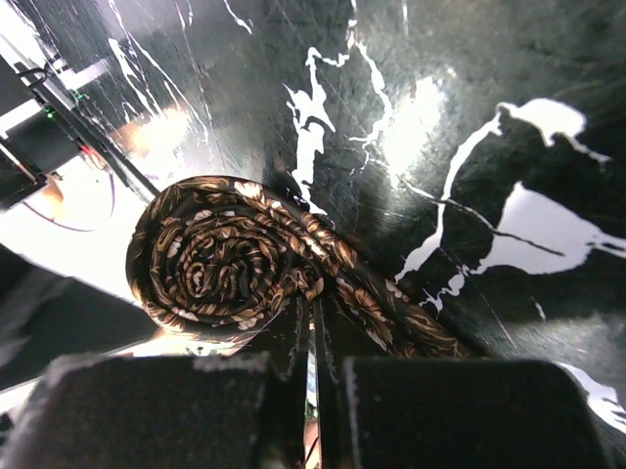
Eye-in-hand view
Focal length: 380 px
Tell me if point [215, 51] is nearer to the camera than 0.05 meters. nope
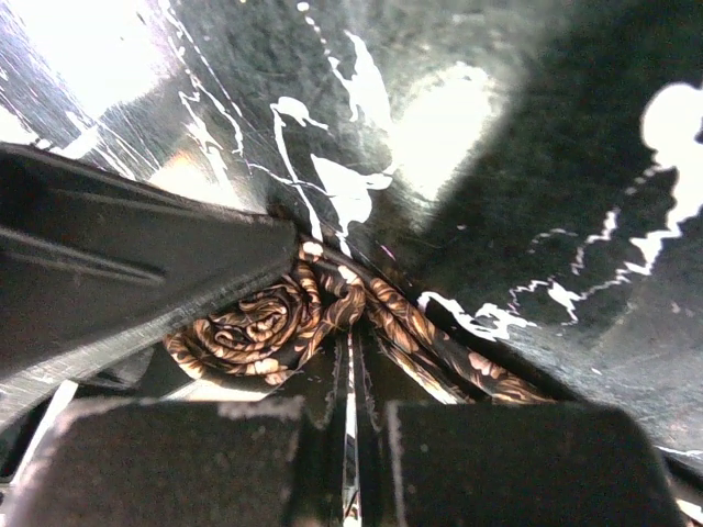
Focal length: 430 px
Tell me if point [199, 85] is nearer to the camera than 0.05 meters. nope
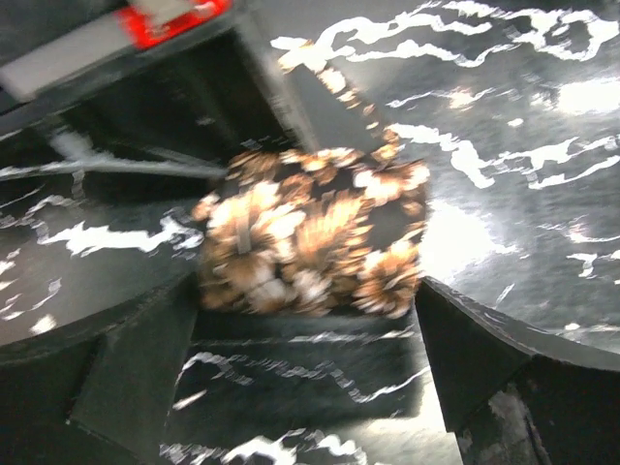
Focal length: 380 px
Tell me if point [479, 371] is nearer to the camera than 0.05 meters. nope
